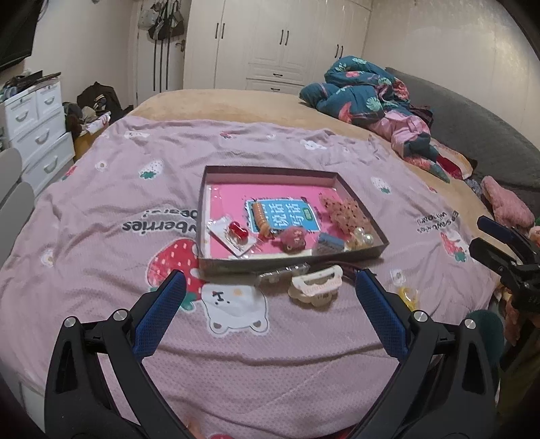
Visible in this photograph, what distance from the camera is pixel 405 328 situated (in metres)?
0.059

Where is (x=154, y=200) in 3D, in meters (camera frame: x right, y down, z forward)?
(-0.208, -0.026, 0.335)

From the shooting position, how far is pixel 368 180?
527 mm

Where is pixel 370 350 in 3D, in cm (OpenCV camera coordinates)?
(13.0, 17.4, 20.2)

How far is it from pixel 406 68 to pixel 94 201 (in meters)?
2.804

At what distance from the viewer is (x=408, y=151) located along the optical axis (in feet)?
2.675

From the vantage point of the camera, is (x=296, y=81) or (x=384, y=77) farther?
(x=296, y=81)

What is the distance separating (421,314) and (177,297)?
11.4 cm

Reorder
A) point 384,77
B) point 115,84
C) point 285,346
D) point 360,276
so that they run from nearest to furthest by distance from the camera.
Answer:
point 360,276
point 285,346
point 384,77
point 115,84

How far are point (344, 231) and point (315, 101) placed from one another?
128.1cm

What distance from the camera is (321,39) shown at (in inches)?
76.98

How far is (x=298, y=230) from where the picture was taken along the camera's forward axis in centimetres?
30.8

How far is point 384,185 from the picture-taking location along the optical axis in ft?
1.731

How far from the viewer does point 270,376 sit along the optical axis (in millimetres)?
172

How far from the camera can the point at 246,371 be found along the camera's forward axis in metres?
0.171

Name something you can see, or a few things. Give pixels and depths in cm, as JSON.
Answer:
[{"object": "dark shallow cardboard tray", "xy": [289, 262], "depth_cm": 26.5}]

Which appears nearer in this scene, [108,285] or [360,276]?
[360,276]

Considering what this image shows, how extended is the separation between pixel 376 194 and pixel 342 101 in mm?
950
